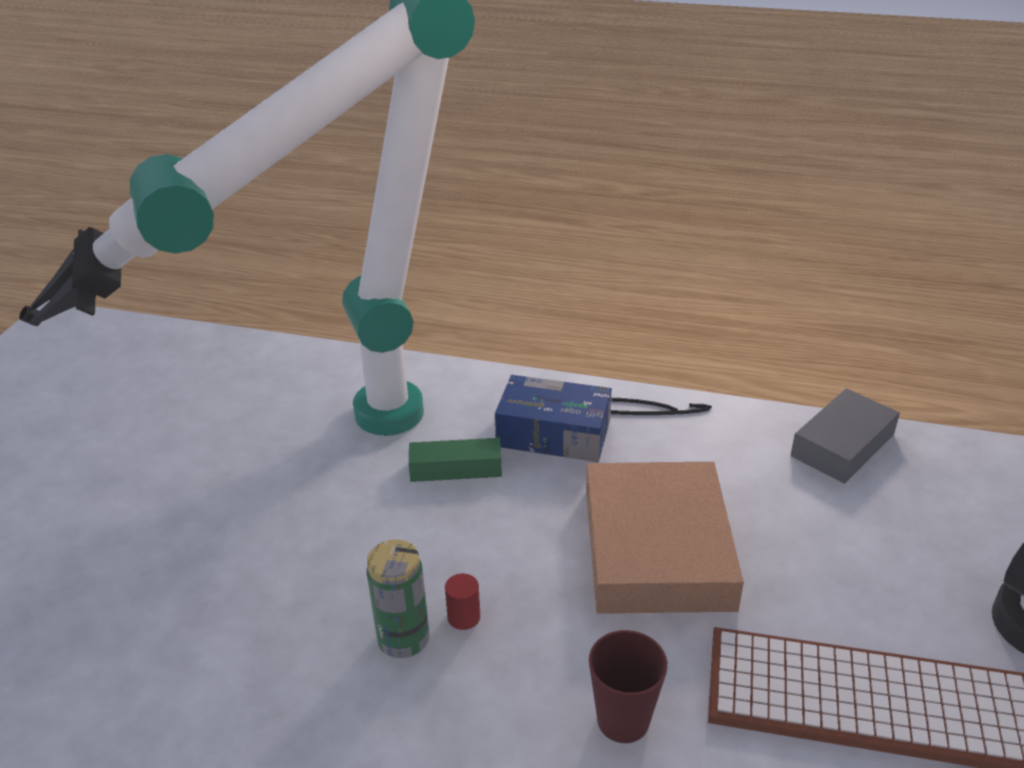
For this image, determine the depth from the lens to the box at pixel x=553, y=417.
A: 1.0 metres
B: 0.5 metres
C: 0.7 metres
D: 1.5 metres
D
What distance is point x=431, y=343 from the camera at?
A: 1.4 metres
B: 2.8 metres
B
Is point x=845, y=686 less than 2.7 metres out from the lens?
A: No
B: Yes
B
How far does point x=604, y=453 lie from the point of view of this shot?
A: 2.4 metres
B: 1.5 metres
B
